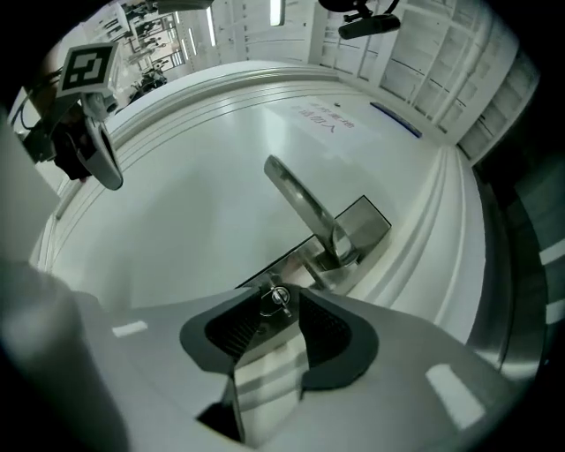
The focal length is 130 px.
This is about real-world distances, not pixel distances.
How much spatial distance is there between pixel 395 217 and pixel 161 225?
1.279 feet

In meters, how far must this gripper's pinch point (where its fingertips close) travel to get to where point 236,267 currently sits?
0.068

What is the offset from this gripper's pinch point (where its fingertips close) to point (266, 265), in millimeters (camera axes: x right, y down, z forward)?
(-11, -1, 50)

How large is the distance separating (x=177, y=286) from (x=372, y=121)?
682mm

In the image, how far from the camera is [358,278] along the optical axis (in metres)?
0.143

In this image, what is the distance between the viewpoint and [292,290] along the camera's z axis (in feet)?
0.448

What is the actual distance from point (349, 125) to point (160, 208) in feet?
1.632

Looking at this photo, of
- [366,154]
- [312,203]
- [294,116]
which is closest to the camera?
[312,203]

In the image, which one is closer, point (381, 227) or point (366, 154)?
point (381, 227)

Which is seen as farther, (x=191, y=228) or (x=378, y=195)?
(x=378, y=195)

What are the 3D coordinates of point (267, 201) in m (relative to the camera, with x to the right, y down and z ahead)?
(-0.021, -0.031, 0.195)

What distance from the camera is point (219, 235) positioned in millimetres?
171

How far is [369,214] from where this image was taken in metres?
0.187

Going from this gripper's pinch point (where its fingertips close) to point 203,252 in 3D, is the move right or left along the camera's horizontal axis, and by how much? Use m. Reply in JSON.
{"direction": "left", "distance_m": 0.095}

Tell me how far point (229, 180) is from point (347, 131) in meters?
0.328

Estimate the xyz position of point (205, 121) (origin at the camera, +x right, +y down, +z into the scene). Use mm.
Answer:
(-225, -301, 308)

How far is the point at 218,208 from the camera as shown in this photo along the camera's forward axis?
0.187 meters

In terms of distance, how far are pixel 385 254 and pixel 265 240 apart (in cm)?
16.9

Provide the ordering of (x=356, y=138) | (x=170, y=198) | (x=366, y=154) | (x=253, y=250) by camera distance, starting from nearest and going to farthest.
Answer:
(x=253, y=250) < (x=170, y=198) < (x=366, y=154) < (x=356, y=138)

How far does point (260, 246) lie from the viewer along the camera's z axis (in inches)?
6.54

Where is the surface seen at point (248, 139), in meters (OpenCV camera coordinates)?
(-0.072, -0.184, 0.261)

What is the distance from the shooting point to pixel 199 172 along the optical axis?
0.716ft

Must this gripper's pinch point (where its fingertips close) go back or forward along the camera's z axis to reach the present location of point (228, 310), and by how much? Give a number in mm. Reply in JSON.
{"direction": "back", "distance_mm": 42}

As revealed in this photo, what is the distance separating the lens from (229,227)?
17.6cm

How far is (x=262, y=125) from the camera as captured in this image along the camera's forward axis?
28.7 cm

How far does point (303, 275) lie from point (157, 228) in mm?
232

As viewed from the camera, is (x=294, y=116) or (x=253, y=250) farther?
(x=294, y=116)
